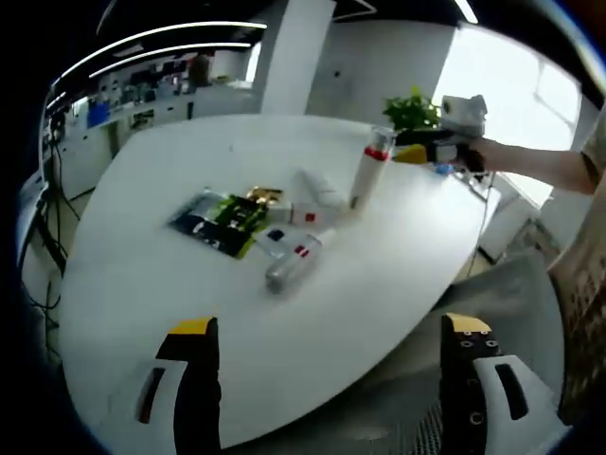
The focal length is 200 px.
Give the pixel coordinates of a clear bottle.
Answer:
(294, 262)

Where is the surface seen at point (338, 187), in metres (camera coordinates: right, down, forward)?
(0.037, -0.104, 0.446)

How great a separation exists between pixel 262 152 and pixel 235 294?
0.43 m

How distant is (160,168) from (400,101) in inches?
42.59

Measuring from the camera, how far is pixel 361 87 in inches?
89.85

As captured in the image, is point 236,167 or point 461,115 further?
point 236,167

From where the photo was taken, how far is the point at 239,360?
0.503 ft

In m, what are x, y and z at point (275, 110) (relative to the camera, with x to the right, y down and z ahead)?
(-0.659, -1.709, 2.368)

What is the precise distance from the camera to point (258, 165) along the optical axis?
450mm

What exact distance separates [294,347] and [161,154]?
0.62 m

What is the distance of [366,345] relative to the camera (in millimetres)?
195

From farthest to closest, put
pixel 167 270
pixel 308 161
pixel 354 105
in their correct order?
pixel 354 105, pixel 308 161, pixel 167 270

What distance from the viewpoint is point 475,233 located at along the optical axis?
46.7cm

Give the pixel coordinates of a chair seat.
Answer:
(398, 417)

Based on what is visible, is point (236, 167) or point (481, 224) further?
point (481, 224)

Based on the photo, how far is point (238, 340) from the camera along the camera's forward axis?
168 millimetres

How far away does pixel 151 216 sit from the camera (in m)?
0.25

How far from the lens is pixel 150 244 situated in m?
0.21

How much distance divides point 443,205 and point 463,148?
353mm

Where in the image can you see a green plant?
(413, 110)
